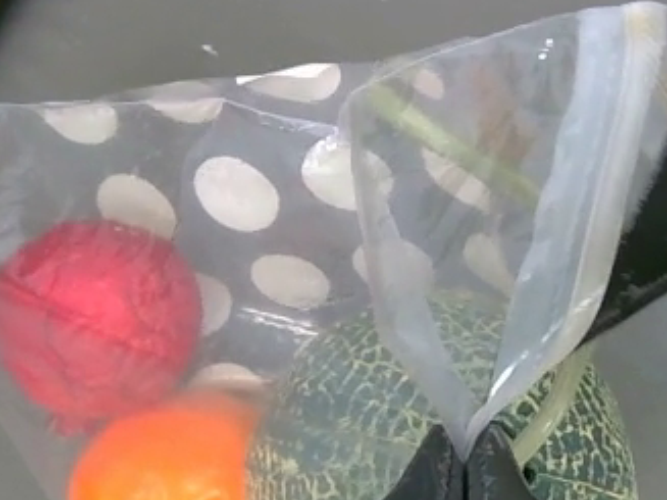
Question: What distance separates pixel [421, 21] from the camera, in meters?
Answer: 0.353m

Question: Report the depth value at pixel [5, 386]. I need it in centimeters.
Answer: 35.2cm

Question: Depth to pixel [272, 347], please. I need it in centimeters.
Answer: 31.1cm

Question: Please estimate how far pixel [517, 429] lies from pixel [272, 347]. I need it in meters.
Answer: 0.139m

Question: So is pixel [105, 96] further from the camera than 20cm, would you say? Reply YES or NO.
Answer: YES

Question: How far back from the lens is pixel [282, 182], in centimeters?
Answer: 32.3cm

